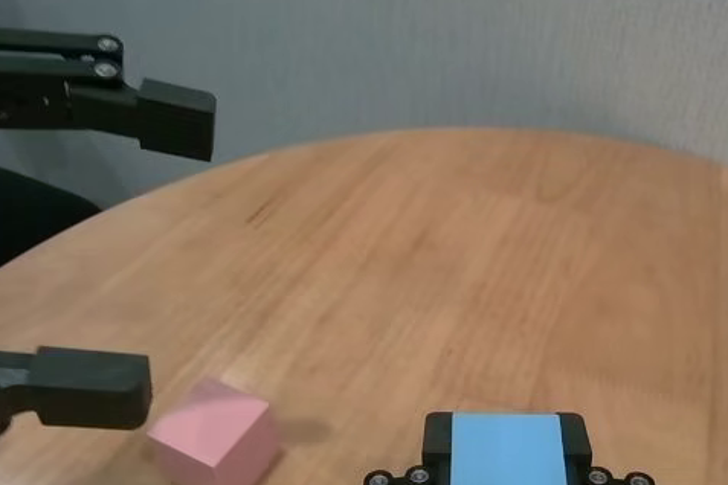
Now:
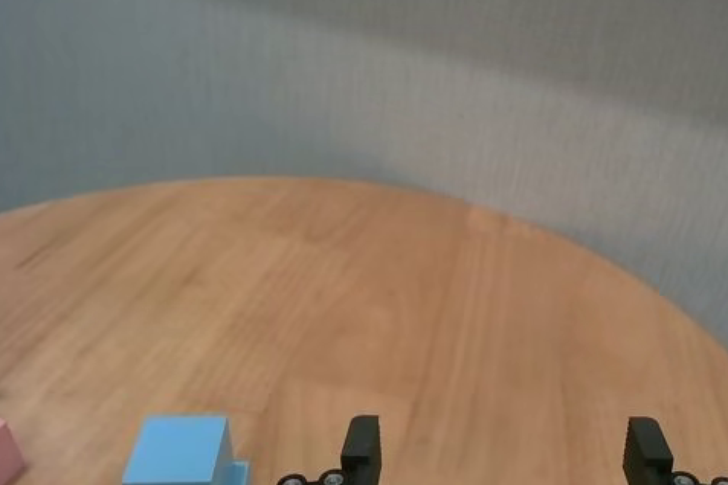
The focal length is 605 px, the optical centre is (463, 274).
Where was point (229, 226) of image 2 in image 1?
[452, 182]
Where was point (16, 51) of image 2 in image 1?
[222, 1]
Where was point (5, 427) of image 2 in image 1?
[268, 410]
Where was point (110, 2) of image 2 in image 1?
out of view
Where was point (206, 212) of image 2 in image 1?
[425, 166]
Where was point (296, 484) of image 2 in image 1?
on the gripper
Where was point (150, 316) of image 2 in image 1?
[385, 282]
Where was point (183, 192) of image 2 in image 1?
[398, 144]
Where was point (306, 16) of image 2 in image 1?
out of view
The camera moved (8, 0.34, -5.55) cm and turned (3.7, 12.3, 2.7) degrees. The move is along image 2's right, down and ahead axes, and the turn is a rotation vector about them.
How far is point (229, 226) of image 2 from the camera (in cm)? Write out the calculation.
Match in image 1: (452, 182)
Lens distortion: small
Without the rotation = (452, 182) rotated by (-3.7, -12.3, -2.7) degrees = (317, 223)
Disparity in x = 317 - 229 = 88 px
Pixels from centre = 317 - 463 = -146 px
Depth = (focal length * move right - pixels from centre * move ahead) / disparity = (605 * 8 - (-146) * (-5.55)) / 88 = (4840 - 810.3) / 88 = 4029.7 / 88 = 45.8 cm
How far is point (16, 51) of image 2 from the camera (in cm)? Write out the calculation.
Match in image 1: (222, 1)
Lens distortion: too large to triangulate
Depth by eye ≈ 65.9 cm
